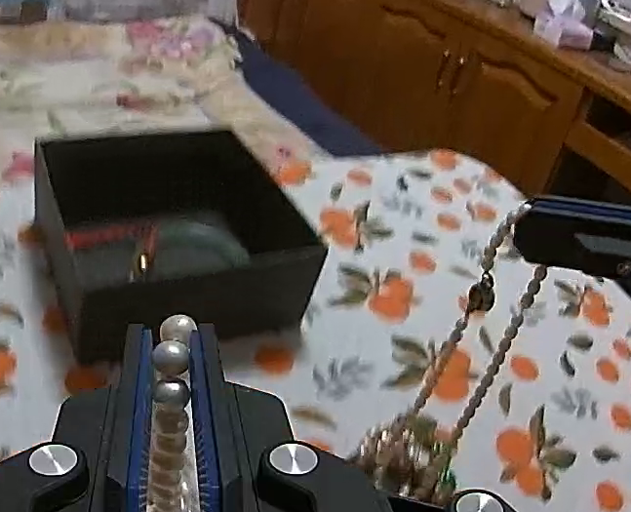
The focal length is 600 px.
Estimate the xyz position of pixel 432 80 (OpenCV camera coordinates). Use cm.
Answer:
(34.6, -48.1, 163.2)

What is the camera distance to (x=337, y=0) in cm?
186.2

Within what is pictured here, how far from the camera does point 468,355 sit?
358 millimetres

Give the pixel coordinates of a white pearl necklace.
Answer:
(171, 394)

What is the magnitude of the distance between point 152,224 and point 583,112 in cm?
124.5

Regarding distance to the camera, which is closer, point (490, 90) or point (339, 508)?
point (339, 508)

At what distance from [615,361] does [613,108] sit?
3.709 feet

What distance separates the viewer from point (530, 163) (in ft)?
4.728

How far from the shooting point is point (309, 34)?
2.016 m

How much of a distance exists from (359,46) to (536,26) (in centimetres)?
62.0

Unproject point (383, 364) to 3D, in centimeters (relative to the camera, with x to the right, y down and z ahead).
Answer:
(4.0, 6.1, 33.5)

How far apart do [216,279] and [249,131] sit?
0.897m

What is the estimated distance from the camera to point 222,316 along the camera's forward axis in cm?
29.9

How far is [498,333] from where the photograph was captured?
0.382 metres

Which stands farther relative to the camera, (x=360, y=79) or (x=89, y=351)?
(x=360, y=79)

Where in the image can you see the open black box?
(183,301)

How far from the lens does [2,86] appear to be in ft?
3.475

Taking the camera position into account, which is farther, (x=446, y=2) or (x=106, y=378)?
(x=446, y=2)

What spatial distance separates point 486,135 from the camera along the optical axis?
1.529m
